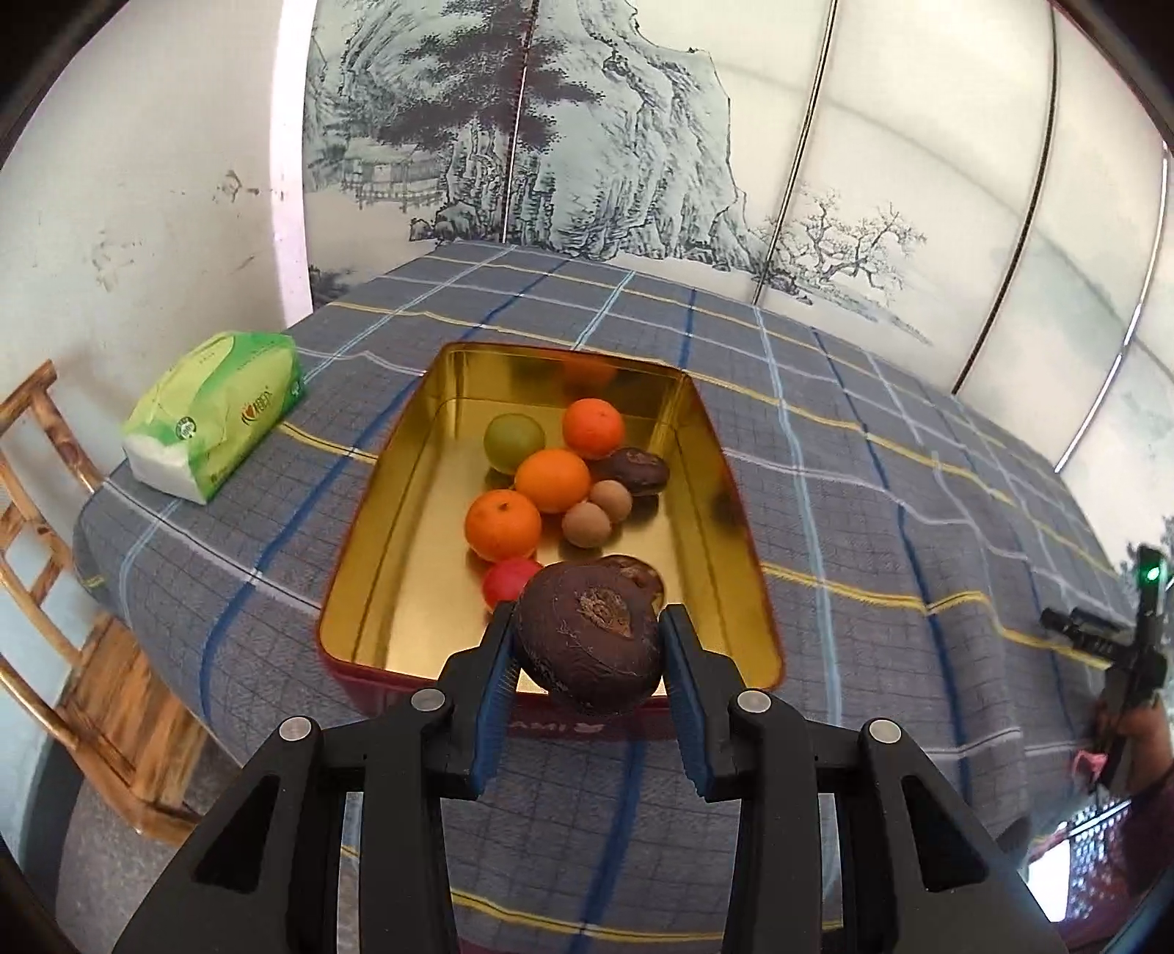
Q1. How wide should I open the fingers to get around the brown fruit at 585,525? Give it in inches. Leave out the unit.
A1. 1.0

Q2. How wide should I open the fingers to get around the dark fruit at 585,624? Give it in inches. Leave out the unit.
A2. 1.3

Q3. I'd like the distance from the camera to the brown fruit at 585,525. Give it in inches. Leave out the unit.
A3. 9.3

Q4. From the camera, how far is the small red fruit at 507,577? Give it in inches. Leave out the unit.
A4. 7.6

